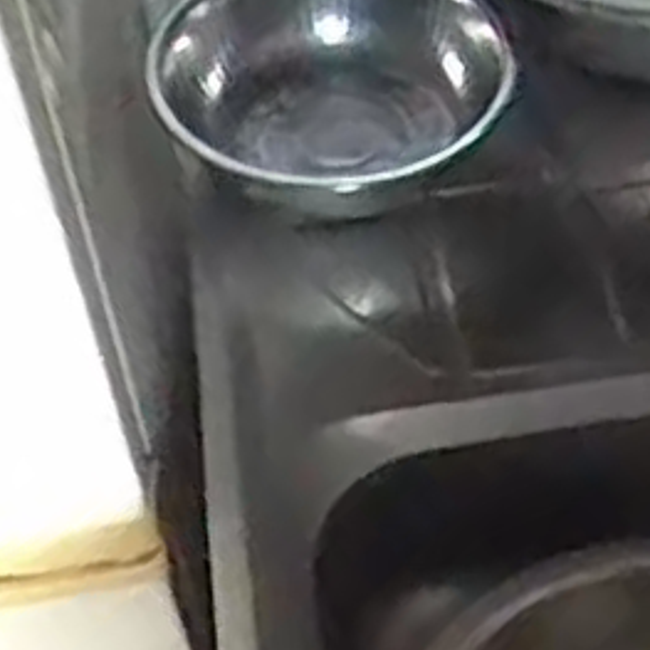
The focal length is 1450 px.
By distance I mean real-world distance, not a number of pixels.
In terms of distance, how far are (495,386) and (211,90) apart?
0.959ft

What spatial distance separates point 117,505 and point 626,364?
12.58 inches

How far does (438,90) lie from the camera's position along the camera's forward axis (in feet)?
3.389

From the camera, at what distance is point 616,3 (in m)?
1.015

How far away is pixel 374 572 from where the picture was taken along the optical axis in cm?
119.9

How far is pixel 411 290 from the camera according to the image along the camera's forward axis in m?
0.953

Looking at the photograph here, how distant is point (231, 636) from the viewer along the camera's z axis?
2.548 feet

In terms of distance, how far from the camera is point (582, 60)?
1042 mm

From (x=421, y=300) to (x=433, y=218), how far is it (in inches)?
2.39

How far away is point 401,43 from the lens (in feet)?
3.387

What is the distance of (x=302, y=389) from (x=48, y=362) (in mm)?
193

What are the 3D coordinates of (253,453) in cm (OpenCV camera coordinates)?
(-4.2, 7.7, 87.5)

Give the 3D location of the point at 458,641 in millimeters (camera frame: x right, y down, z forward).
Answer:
(79, 187, 858)

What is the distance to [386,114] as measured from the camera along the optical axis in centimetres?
104.3

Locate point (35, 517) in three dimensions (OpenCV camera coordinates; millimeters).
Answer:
(-169, 113, 872)

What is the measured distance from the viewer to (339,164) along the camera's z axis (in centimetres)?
104.3

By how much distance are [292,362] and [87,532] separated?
0.162 meters
